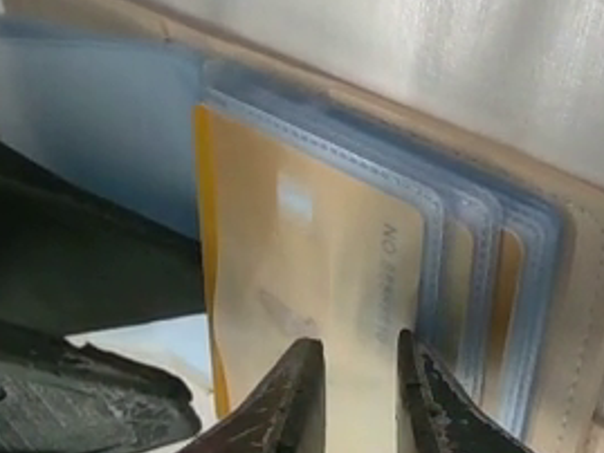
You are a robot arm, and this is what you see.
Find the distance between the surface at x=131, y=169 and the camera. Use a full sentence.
The surface at x=131, y=169 has a depth from the camera of 8.1 inches.
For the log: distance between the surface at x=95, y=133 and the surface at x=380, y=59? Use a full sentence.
As the crow flies, the surface at x=95, y=133 to the surface at x=380, y=59 is 3.7 inches.
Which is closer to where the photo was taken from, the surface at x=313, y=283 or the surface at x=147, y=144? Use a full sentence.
Between the surface at x=313, y=283 and the surface at x=147, y=144, the one closer to the camera is the surface at x=313, y=283.
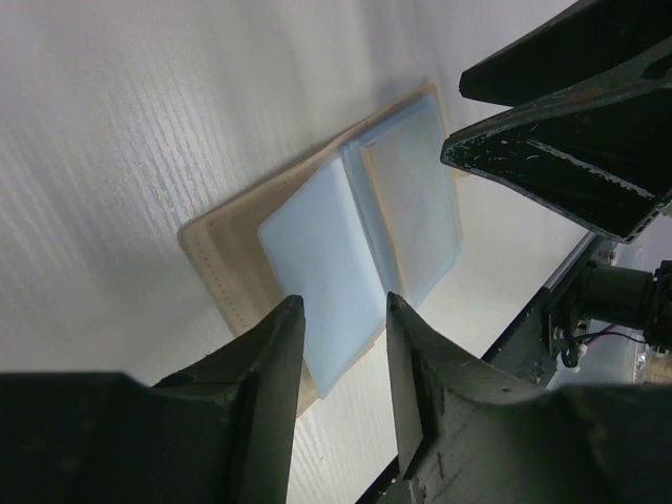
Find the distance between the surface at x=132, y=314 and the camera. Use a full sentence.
The surface at x=132, y=314 has a depth from the camera of 5.3 inches.
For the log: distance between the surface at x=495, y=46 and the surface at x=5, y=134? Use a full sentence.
As the crow flies, the surface at x=495, y=46 to the surface at x=5, y=134 is 10.4 inches.
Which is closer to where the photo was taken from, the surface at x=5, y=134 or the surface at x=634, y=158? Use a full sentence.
Between the surface at x=5, y=134 and the surface at x=634, y=158, the one closer to the camera is the surface at x=5, y=134.
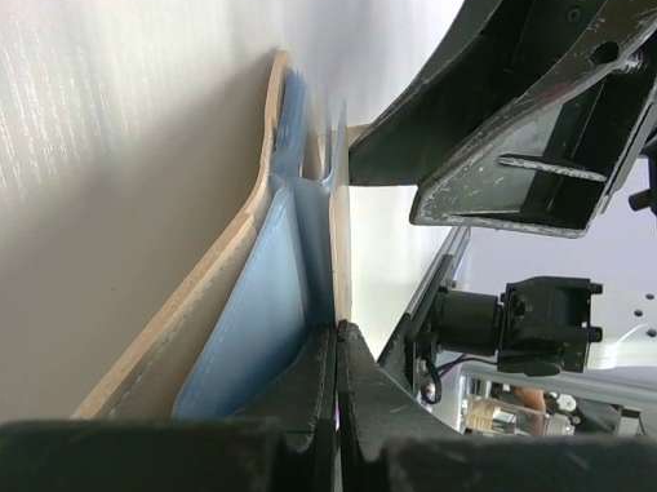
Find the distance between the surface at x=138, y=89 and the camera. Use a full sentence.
The surface at x=138, y=89 has a depth from the camera of 4.7 inches.
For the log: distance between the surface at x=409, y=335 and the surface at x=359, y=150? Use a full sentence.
As the crow flies, the surface at x=409, y=335 to the surface at x=359, y=150 is 10.7 inches.
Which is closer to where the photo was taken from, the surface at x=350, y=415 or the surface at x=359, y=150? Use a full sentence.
Between the surface at x=350, y=415 and the surface at x=359, y=150, the one closer to the camera is the surface at x=350, y=415.
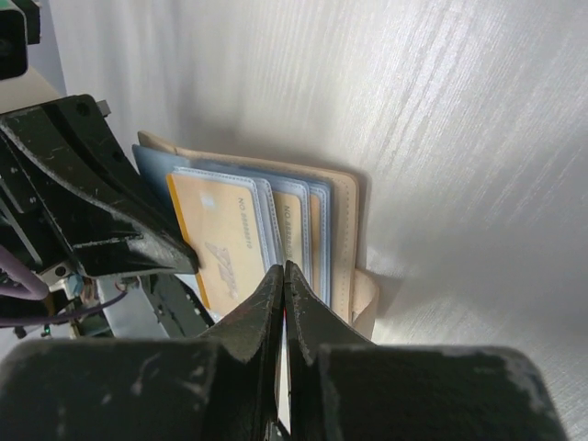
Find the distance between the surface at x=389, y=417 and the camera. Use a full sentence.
The surface at x=389, y=417 has a depth from the camera of 1.2 inches.
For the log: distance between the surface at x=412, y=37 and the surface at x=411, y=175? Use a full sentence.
As the crow flies, the surface at x=412, y=37 to the surface at x=411, y=175 is 1.7 inches.
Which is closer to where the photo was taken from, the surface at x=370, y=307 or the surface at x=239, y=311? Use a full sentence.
Between the surface at x=370, y=307 and the surface at x=239, y=311, the one closer to the camera is the surface at x=239, y=311.
